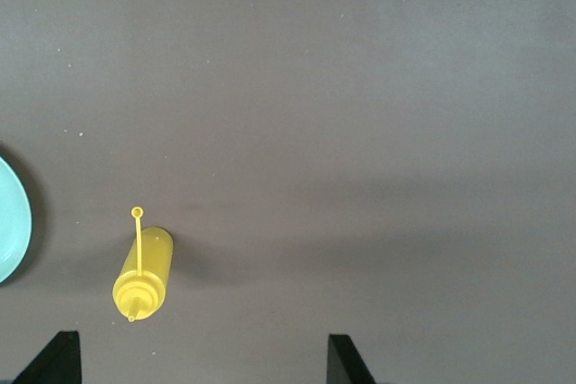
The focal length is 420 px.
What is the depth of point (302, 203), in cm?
51.4
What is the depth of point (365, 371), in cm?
12.2
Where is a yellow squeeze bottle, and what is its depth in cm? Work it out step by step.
Pixel: (142, 280)
Opposite edges: (125, 261), (168, 272)
Apparent size = sqrt((168 - 125)**2 + (272 - 261)**2) = 44 px
Actual size ~ 4.3 cm
Depth = focal length * actual size / apparent size = 420 * 4.3 / 44 = 41.0 cm
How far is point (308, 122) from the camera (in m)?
0.49
